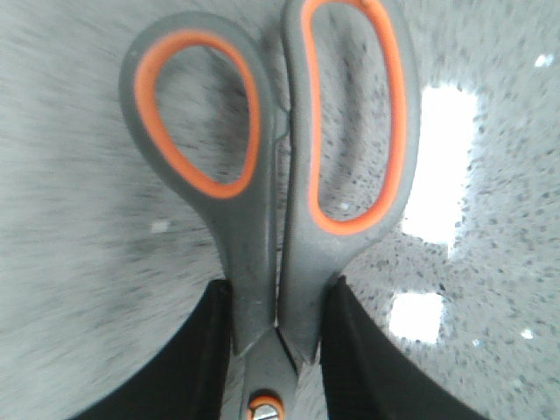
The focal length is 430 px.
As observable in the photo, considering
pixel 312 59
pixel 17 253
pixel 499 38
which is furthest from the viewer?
pixel 17 253

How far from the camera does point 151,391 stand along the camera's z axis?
0.067 meters

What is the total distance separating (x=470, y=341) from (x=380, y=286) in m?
0.040

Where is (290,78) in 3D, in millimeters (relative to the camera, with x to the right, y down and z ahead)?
(3, -29, 109)

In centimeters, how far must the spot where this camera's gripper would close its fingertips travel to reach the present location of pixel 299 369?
1.9

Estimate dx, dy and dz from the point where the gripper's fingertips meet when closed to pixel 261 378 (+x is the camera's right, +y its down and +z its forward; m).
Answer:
(-0.005, 0.018, 0.002)

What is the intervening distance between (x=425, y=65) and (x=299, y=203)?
8.0 centimetres

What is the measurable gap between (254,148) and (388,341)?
0.055 metres

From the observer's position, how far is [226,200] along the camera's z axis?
4.37 inches

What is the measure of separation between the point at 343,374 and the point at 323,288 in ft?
0.084

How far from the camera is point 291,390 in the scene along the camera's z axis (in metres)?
0.122

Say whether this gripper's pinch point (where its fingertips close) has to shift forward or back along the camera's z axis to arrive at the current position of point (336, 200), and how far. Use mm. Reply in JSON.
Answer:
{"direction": "forward", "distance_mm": 45}

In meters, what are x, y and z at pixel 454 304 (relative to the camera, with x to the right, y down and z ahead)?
(0.066, 0.042, 0.164)

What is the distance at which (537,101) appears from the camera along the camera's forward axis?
152 mm

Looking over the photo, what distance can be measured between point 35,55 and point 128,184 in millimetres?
59

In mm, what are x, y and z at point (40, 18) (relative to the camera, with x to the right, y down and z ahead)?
(-90, -65, 163)

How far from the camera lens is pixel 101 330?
0.584 ft

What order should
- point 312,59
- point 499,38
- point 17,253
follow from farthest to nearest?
1. point 17,253
2. point 499,38
3. point 312,59

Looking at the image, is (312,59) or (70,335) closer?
(312,59)

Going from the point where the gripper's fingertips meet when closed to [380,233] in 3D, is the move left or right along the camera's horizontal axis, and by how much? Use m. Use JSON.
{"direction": "right", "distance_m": 0.026}

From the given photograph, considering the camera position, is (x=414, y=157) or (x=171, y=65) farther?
(x=171, y=65)

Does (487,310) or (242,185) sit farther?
(487,310)

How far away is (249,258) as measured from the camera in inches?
4.43

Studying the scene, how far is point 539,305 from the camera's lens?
0.161m

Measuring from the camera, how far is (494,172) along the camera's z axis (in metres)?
0.157

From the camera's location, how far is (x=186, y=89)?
0.162m

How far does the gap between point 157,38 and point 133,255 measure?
3.74 inches
